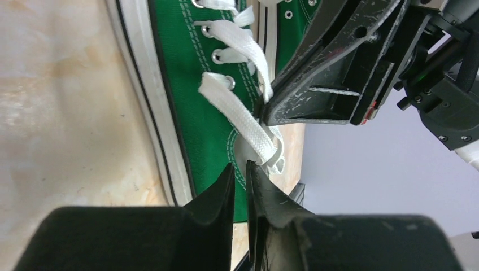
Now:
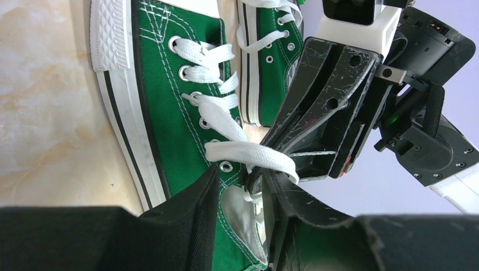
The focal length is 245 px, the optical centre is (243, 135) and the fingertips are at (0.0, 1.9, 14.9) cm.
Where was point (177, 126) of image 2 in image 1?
[189, 57]
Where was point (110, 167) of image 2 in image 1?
[120, 95]
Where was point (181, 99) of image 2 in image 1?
[192, 28]
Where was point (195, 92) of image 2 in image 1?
[208, 22]
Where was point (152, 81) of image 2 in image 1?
[163, 2]
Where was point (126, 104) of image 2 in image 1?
[135, 25]
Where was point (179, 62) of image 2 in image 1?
out of view
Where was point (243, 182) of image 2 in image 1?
[258, 112]
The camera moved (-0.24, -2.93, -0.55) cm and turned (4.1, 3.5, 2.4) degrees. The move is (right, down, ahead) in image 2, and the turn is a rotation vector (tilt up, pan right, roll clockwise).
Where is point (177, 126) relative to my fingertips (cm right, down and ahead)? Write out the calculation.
Match in image 1: (189, 57)
Lens distortion: small
With the camera's turn undone = (189, 57) rotated by (-4.1, -3.5, -2.4) degrees = (171, 77)
Shift in y = 77 - 126 = -49 px
Pixels from centre = 77 - 135 = -58 px
Depth = (focal length * move down - pixels from centre * move ahead) / shift = (245 * (-2.93) - (-58) * (-0.55)) / (-49) = (-717.85 - 31.9) / (-49) = -749.75 / (-49) = 15.3 cm
Right of the camera = (x - centre x) * depth / focal length = (177 - 243) * 15.3 / 245 = -4.1 cm
Down from the camera = (y - centre y) * depth / focal length = (126 - 135) * 15.3 / 245 = -0.6 cm
Offset = (right, down, depth) - fingertips = (-4.1, -0.6, 15.3) - (0.0, 1.9, 14.9) = (-4.1, -2.5, 0.4) cm
Between the fingers? no
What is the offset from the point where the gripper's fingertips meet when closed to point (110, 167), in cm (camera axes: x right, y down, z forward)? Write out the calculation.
Match in image 1: (120, 95)
Lens distortion: small
With the camera's turn undone = (120, 95) rotated by (-4.1, -3.5, -2.4) degrees = (101, 117)
Shift in y = 117 - 167 = -50 px
Pixels from centre = 117 - 135 = -18 px
Depth = (focal length * move down - pixels from centre * move ahead) / shift = (245 * (-2.93) - (-18) * (-0.55)) / (-50) = (-717.85 - 9.9) / (-50) = -727.75 / (-50) = 14.6 cm
Right of the camera = (x - centre x) * depth / focal length = (110 - 243) * 14.6 / 245 = -7.9 cm
Down from the camera = (y - centre y) * depth / focal length = (167 - 135) * 14.6 / 245 = 1.9 cm
Offset = (right, down, depth) - fingertips = (-7.9, 1.9, 14.6) - (0.0, 1.9, 14.9) = (-7.9, 0.0, -0.3) cm
Between the fingers? no
